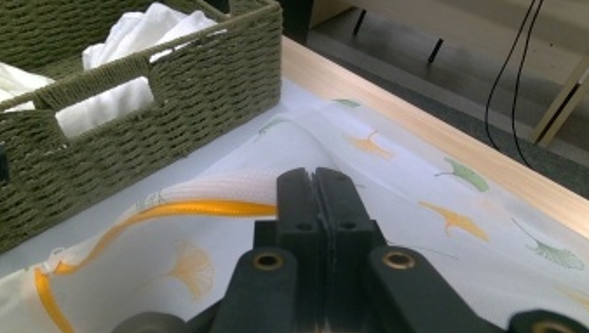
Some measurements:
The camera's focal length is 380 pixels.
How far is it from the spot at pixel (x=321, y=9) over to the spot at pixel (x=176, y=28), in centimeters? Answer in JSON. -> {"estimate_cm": 172.6}
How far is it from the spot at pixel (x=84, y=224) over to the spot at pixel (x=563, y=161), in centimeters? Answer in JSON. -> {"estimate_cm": 150.3}
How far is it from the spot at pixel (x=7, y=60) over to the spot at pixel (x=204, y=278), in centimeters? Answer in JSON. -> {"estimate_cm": 39.2}
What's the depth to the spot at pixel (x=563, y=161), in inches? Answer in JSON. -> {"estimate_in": 52.6}
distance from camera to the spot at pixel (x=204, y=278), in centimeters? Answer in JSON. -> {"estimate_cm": 29.1}
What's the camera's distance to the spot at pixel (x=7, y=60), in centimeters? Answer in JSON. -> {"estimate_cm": 45.2}
